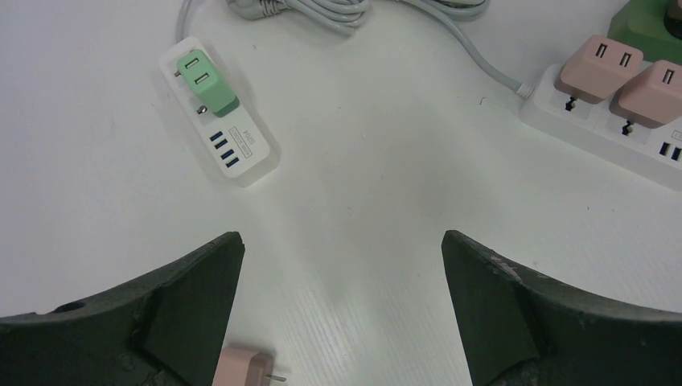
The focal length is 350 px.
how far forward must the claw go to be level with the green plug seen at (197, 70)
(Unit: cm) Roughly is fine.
18 cm from the fingertips.
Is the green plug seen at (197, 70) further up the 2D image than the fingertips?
Yes.
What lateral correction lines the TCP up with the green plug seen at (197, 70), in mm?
Just about 120 mm left.
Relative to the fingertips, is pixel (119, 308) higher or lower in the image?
In the image, pixel (119, 308) appears lower than the fingertips.
